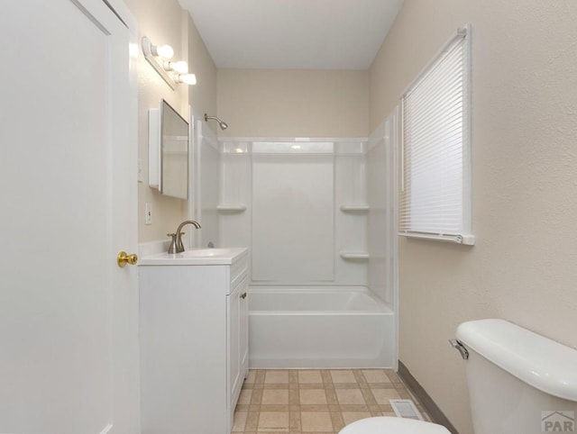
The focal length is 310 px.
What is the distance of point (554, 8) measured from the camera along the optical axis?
0.93 meters

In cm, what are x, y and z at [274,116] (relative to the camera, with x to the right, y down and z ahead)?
(-15, -106, 329)

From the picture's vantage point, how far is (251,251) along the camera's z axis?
10.8 feet

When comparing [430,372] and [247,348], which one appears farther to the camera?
[247,348]

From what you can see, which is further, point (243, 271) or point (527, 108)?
point (243, 271)

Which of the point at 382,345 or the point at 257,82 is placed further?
the point at 257,82

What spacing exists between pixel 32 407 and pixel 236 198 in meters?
2.52

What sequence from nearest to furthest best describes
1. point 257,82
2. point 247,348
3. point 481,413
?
point 481,413, point 247,348, point 257,82

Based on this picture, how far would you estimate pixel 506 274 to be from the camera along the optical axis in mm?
1143

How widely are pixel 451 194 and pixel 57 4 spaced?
5.66 ft

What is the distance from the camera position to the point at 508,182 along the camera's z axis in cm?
114

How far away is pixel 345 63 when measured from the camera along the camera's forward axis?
10.3 feet

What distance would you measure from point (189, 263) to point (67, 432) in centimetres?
77

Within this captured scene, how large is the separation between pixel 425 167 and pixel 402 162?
0.41 metres

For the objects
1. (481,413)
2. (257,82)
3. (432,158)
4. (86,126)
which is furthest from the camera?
(257,82)

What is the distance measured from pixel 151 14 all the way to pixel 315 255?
95.1 inches

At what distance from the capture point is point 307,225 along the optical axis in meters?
3.30

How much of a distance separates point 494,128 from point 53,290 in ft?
5.48

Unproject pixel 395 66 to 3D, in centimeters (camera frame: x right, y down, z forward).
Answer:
(83, -117, 242)

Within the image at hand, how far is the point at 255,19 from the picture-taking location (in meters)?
2.41

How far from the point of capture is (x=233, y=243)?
3275 millimetres

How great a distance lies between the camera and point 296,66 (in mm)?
3188

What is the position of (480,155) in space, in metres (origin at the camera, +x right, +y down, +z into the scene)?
(0.80, -0.26, 1.30)
